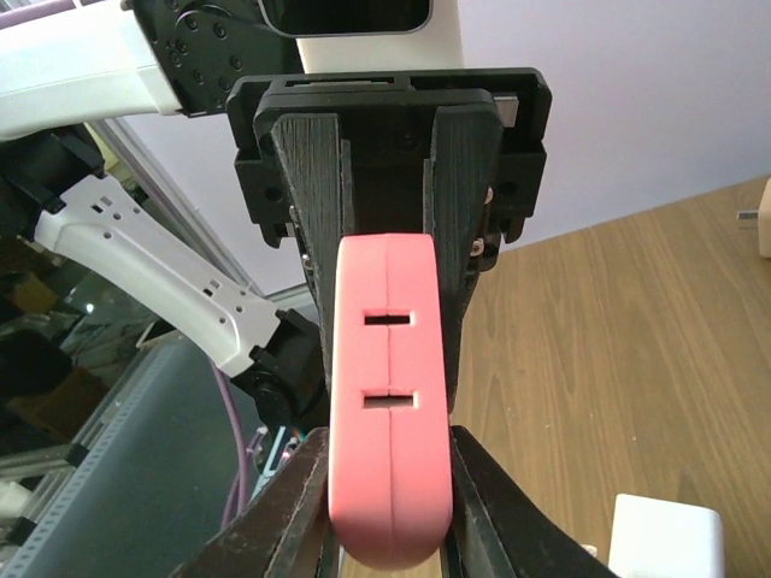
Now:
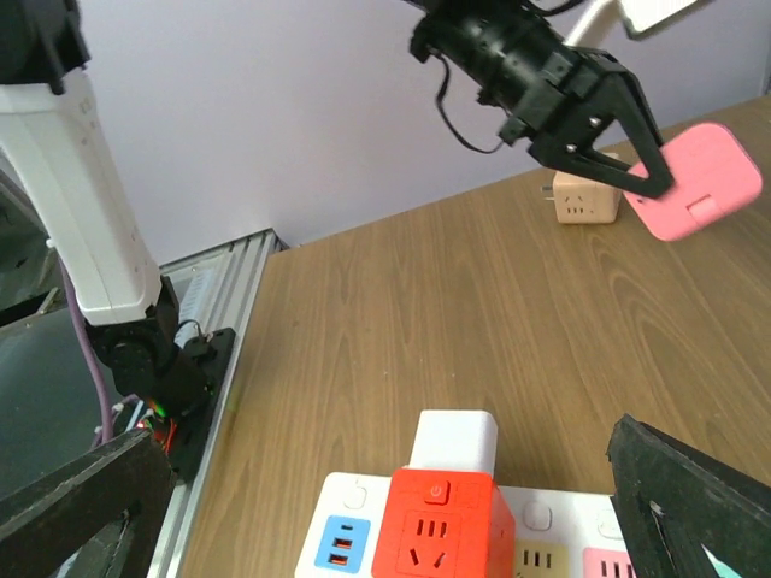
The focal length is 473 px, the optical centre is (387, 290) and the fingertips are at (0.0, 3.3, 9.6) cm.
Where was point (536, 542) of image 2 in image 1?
out of view
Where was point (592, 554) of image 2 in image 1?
out of view
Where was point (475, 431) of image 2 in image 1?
[701, 536]
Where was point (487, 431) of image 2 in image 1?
[716, 534]
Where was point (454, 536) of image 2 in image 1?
out of view
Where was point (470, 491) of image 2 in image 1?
out of view
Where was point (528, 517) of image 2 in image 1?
out of view
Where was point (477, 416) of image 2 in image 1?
[701, 514]
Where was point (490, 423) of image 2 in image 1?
[718, 523]
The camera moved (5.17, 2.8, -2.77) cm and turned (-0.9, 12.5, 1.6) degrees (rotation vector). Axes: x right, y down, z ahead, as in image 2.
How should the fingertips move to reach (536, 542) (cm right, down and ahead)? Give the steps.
Match in image 1: out of view, so can't triangulate
Estimated depth ≈ 27.5 cm
Right of the camera ≈ 8.8 cm
Down from the camera ≈ 14.8 cm
Offset = (right, down, depth) - fingertips = (8.8, 14.8, 27.5) - (0.0, 3.3, 9.6) = (8.8, 11.5, 17.9) cm
Between the fingers? no
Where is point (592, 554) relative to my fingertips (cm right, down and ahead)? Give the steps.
Match in image 1: out of view, so can't triangulate
Estimated depth ≈ 26.1 cm
Right of the camera ≈ 11.5 cm
Down from the camera ≈ 14.8 cm
Offset = (right, down, depth) - fingertips = (11.5, 14.8, 26.1) - (0.0, 3.3, 9.6) = (11.5, 11.5, 16.5) cm
Between the fingers? no
